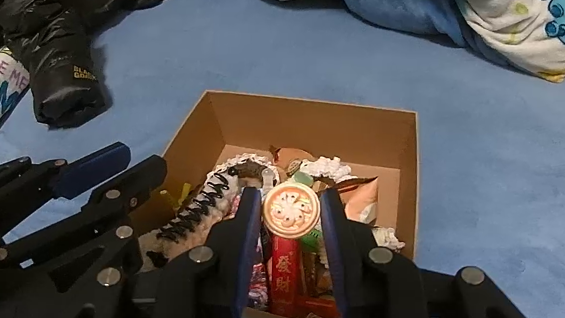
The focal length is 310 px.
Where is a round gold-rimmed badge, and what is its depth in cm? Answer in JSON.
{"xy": [292, 203], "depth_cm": 12.5}
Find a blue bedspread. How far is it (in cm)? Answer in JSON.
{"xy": [517, 198], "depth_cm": 24.4}
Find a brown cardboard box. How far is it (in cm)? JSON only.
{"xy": [375, 140], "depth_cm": 27.3}
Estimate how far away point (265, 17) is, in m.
0.570
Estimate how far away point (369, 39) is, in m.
0.483
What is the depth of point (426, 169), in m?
0.291
